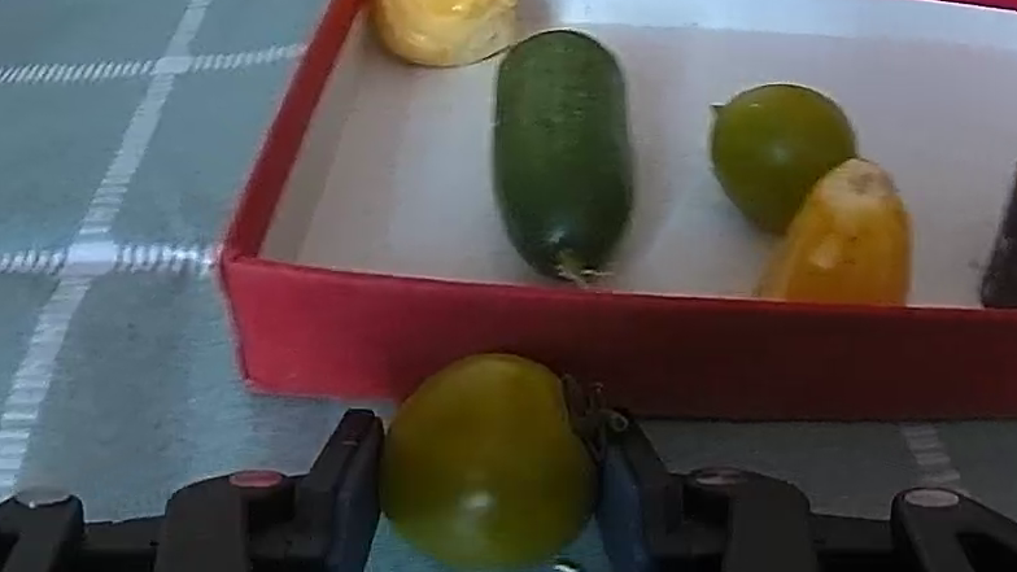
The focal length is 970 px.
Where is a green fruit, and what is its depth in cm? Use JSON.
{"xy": [781, 136], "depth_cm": 21.6}
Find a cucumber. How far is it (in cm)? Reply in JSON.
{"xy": [558, 136], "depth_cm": 21.1}
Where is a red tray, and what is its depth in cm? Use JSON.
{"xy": [319, 323], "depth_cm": 17.1}
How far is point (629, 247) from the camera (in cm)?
22.8
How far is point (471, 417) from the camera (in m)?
0.134
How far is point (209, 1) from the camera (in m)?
0.343
